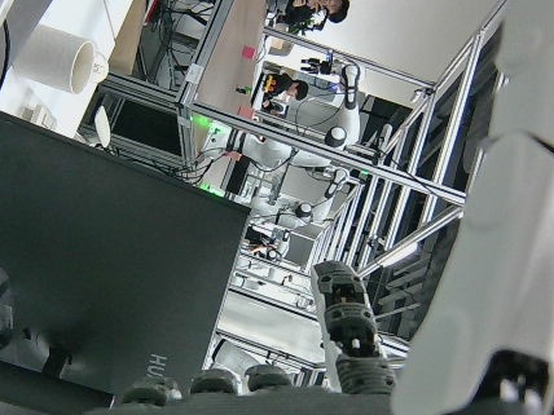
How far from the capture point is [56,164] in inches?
20.67

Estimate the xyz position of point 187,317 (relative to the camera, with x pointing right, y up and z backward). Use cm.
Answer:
(-8.9, -10.9, -58.6)

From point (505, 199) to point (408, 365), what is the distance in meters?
0.026

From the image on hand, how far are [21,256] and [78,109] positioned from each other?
24.96 inches

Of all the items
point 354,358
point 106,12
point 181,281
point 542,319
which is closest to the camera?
point 542,319

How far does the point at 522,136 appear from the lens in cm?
8.4

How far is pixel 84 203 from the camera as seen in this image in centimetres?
53.9

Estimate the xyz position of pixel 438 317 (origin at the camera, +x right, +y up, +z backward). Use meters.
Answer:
(0.022, -0.015, -0.082)

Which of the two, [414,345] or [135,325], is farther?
[135,325]

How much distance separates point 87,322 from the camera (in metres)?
0.626

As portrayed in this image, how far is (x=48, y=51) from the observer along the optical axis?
85.3 cm

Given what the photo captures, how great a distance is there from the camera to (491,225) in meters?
0.081

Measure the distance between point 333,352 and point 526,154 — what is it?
0.124 metres

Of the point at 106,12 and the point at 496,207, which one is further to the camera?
the point at 106,12

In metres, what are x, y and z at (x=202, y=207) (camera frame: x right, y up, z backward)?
(-0.064, 0.000, -0.511)

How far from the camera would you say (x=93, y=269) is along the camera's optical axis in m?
0.579

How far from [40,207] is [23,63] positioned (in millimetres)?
391

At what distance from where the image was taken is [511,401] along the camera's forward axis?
0.072 metres

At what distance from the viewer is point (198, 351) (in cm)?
61.2

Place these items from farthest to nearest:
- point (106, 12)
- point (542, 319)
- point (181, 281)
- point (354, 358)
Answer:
1. point (106, 12)
2. point (181, 281)
3. point (354, 358)
4. point (542, 319)

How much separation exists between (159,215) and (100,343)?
7.97 inches

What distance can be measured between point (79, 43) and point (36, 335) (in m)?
0.441

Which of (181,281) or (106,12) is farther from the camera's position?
(106,12)
